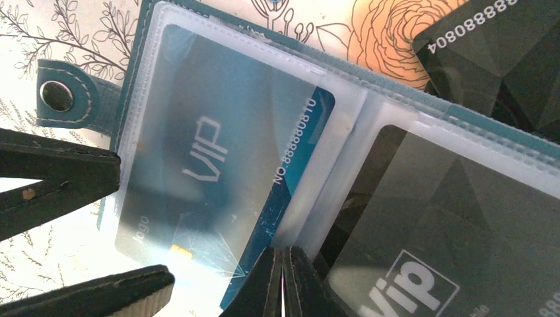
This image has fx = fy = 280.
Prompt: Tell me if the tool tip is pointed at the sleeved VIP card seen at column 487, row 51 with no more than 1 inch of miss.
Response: no

